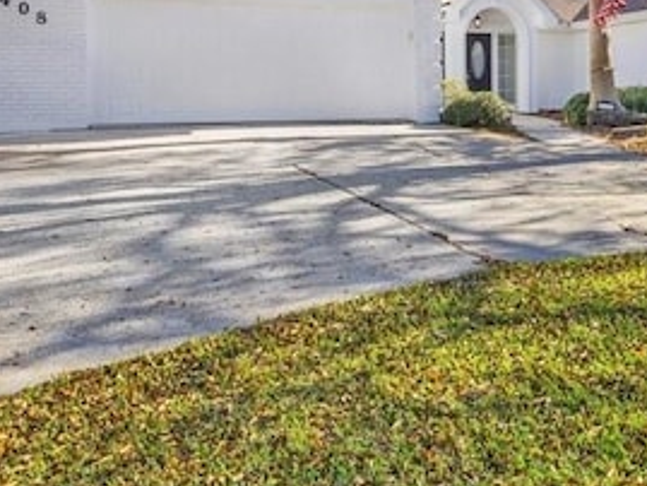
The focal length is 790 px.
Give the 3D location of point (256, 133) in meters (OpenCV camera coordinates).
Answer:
(-1.19, -2.03, 14.45)

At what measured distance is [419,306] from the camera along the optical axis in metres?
4.72

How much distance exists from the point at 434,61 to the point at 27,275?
12551mm

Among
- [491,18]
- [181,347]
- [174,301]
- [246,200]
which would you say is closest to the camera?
[181,347]

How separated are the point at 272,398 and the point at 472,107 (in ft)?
44.3

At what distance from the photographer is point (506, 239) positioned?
6447mm

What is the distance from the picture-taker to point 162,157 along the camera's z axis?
1154 centimetres

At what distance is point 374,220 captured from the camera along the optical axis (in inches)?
288

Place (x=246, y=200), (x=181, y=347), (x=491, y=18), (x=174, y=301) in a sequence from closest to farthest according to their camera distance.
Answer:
(x=181, y=347) < (x=174, y=301) < (x=246, y=200) < (x=491, y=18)

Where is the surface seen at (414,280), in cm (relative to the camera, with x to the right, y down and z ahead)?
(63, 23, 539)

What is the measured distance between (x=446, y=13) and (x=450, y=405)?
19.4 m

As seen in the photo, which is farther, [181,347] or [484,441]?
[181,347]

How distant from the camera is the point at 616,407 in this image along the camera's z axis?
3.29 meters

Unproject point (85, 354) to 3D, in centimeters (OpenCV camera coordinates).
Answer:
(-120, 54, 437)

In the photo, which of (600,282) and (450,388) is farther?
(600,282)

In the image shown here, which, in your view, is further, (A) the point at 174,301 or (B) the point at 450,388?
(A) the point at 174,301

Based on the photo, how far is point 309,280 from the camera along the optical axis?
5511 mm

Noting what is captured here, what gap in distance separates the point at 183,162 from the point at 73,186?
2.01 metres

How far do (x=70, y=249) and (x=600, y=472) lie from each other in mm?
4787

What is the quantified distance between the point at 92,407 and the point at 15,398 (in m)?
0.41

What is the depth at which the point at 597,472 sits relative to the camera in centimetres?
285

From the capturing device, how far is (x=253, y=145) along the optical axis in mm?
12867

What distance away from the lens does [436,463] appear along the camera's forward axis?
301 centimetres
